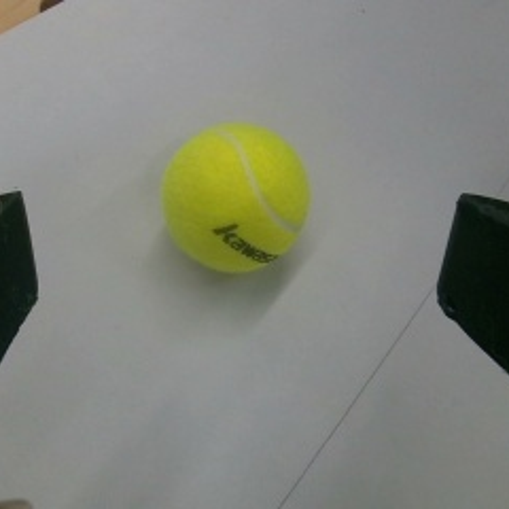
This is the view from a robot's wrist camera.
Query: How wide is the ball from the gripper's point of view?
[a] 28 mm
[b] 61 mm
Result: [b] 61 mm
